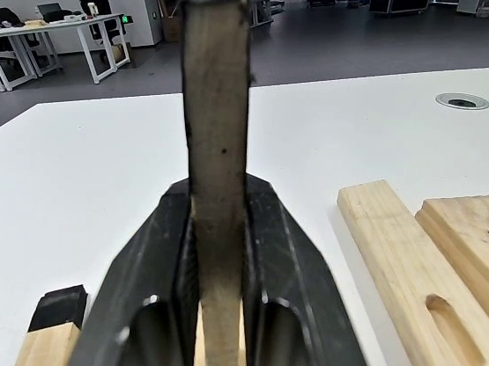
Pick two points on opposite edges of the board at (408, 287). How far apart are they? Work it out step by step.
Real size ≈ 4.4 cm
Opposite edges: (385, 304), (447, 260)
Size in the image = √((447 - 385)² + (304 - 260)²) = 76 px
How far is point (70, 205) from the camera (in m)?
0.272
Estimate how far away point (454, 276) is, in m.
0.147
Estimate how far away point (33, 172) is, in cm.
33.0
